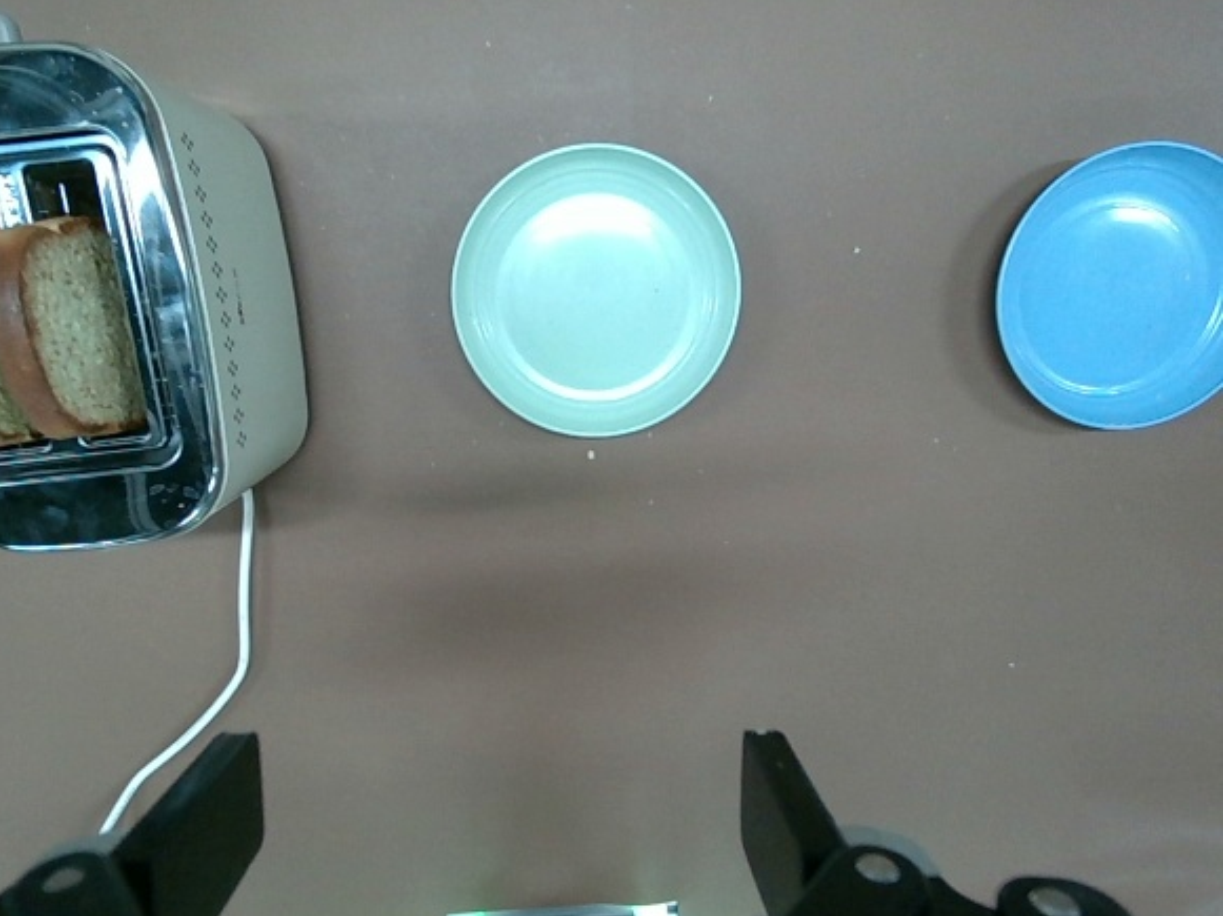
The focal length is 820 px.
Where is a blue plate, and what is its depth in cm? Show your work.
Position in the image: (1120, 287)
Opposite edges: (1108, 150), (1108, 428)
Apparent span = 428 - 150 = 278 px
Real span ~ 19.3 cm
Distance = focal length * real span / apparent span = 820 * 19.3 / 278 = 56.9 cm
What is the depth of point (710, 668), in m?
0.641
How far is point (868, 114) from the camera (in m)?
0.561
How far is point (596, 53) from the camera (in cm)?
55.1
